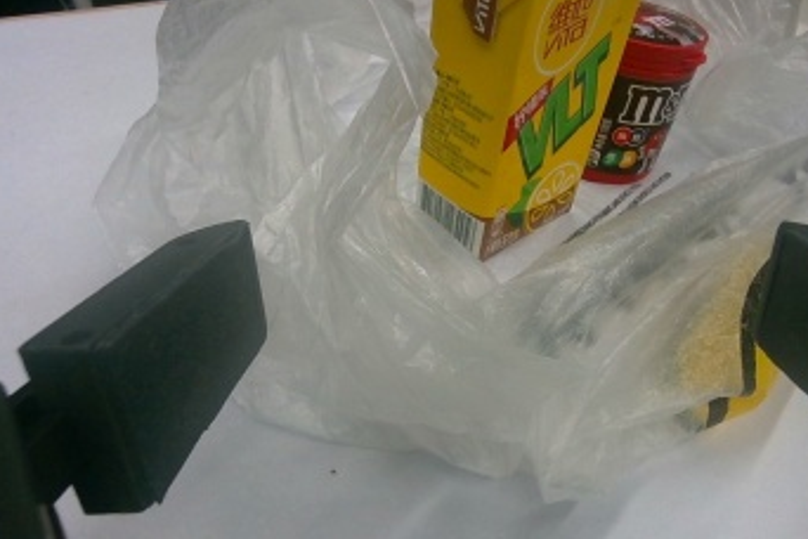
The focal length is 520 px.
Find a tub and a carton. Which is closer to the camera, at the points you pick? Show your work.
Tub: at (646, 88), depth ~ 23.0 cm
Carton: at (518, 102), depth ~ 16.8 cm
Compare the depths: 16.8 < 23.0
Closer to the camera: carton
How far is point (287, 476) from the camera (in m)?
0.143
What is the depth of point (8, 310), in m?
0.167
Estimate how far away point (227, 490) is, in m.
0.138
